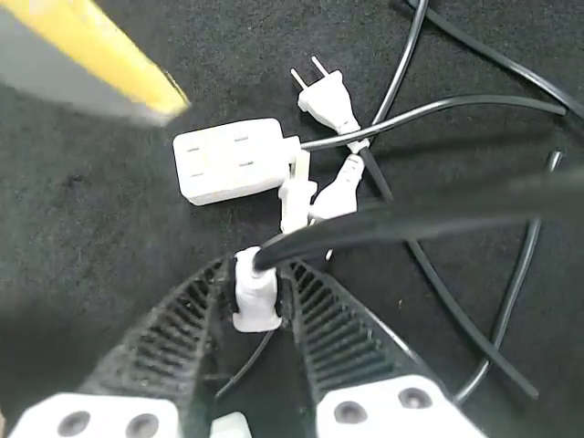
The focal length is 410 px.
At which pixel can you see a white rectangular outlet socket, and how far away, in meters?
(234, 161), 0.180 meters

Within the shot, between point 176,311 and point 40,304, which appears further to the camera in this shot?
point 40,304

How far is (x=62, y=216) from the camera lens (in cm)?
19.8

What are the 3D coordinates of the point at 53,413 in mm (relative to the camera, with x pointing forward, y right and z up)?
(72, -40, -35)

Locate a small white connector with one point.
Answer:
(297, 192)

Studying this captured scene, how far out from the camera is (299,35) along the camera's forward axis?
8.58 inches

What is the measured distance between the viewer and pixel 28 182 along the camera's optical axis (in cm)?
20.2

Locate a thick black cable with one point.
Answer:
[429,206]

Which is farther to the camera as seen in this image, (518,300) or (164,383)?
(518,300)

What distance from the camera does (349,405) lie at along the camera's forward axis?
7.6 centimetres

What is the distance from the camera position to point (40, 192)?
0.659 ft

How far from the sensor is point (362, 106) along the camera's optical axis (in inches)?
8.21

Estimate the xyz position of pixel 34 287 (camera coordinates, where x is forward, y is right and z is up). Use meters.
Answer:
(0.191, -0.116, -0.034)

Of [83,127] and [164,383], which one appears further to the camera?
[83,127]

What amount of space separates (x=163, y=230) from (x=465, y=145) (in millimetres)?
152

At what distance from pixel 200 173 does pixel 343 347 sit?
0.365ft

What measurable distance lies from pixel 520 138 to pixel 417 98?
5.3cm

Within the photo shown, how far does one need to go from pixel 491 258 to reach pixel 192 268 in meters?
0.138

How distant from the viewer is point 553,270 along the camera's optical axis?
0.190m

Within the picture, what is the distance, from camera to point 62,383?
0.598ft

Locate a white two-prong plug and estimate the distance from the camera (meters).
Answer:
[254, 305], 0.121 meters
